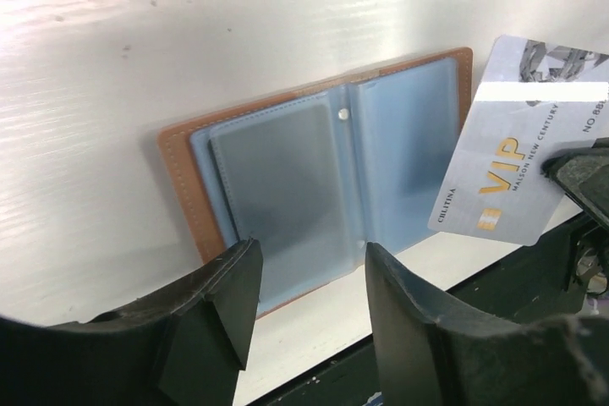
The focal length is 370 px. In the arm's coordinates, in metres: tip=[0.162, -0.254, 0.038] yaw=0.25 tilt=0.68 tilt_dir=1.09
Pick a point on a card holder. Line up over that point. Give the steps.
Card holder: pixel (306, 171)
Spot straight below the gripper: (286, 223)
Gap right in the picture ≈ 0.011 m
Gap up in the picture ≈ 0.023 m
Picture right, in the arm's axes = (cos(yaw), sin(yaw)) = (cos(0.25), sin(0.25)) = (0.969, 0.247)
Picture up, in the arm's axes = (-sin(yaw), cos(yaw)) = (-0.247, 0.969)
Move = gap right × picture right + gap up × picture up = 0.011 × (0.969, 0.247) + 0.023 × (-0.247, 0.969) = (0.005, 0.025) m
New position = tip + move = (0.162, -0.254) + (0.005, 0.025) = (0.167, -0.229) m
Distance to move = √(0.005² + 0.025²) = 0.025 m
Lined up to begin with (within 0.02 m)? 0.025 ≥ 0.02, so no
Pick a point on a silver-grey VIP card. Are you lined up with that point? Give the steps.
Silver-grey VIP card: pixel (551, 89)
Spot straight below the gripper: (286, 223)
Gap right in the picture ≈ 0.084 m
Gap up in the picture ≈ 0.060 m
Picture right, in the arm's axes = (cos(yaw), sin(yaw)) = (cos(0.25), sin(0.25)) = (0.969, 0.247)
Picture up, in the arm's axes = (-sin(yaw), cos(yaw)) = (-0.247, 0.969)
Move = gap right × picture right + gap up × picture up = 0.084 × (0.969, 0.247) + 0.060 × (-0.247, 0.969) = (0.067, 0.079) m
New position = tip + move = (0.162, -0.254) + (0.067, 0.079) = (0.229, -0.175) m
Distance to move = √(0.067² + 0.079²) = 0.104 m
Lined up (within 0.02 m)? 0.104 ≥ 0.02, so no
